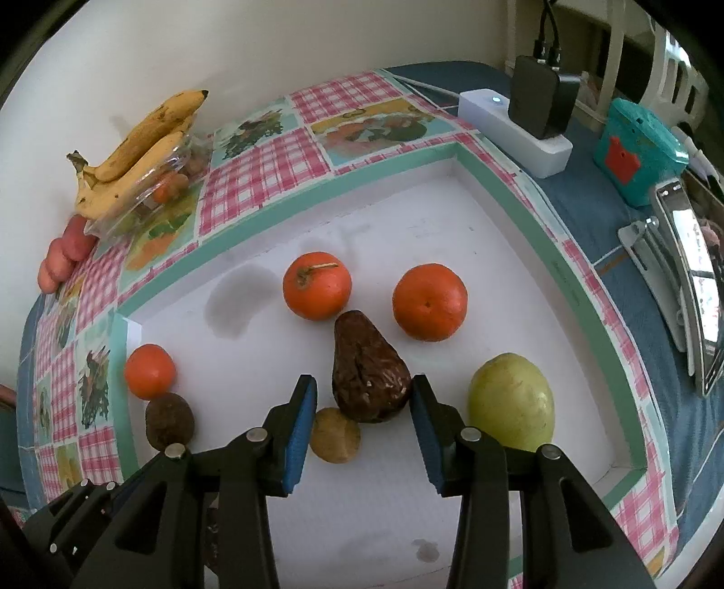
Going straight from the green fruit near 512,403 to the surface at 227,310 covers 7 inches.
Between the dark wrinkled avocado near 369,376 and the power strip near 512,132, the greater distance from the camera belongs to the power strip.
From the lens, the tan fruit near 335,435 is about 4 inches away.
